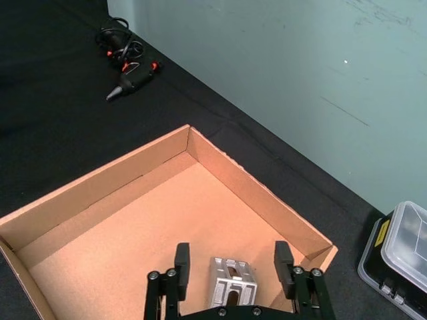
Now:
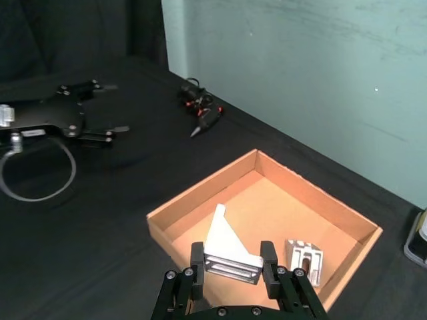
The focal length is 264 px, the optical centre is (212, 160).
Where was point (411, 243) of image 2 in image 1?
[367, 260]
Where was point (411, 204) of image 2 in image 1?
[370, 205]
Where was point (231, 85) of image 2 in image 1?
[183, 39]
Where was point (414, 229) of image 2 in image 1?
[372, 242]
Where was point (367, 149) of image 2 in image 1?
[326, 129]
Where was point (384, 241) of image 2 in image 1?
[336, 256]
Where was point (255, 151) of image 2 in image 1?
[187, 127]
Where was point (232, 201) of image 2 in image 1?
[148, 195]
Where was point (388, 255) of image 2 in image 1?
[339, 275]
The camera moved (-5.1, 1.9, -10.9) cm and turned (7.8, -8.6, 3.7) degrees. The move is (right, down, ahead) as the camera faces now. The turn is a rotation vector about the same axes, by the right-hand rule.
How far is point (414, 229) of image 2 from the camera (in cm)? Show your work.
Match in image 1: (372, 242)
Lens distortion: small
Corrected for the turn = (372, 242) rotated by (-7.8, 8.6, -3.7) degrees = (451, 282)
Disparity in y = 282 - 229 = 53 px
Pixels from centre = 282 - 160 = 122 px
Depth = (focal length * move down - pixels from centre * move ahead) / disparity = (264 * 1.9 - 122 * (-10.9)) / 53 = (501.6 - (-1329.8)) / 53 = 1831.4 / 53 = 34.6 cm
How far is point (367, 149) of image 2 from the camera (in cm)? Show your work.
Match in image 1: (326, 129)
Lens distortion: small
Corrected for the turn = (326, 129) rotated by (-7.8, 8.6, -3.7) degrees = (374, 155)
Disparity in x = 374 - 367 = 7 px, too small to triangulate
Estimated depth ~ 68.1 cm
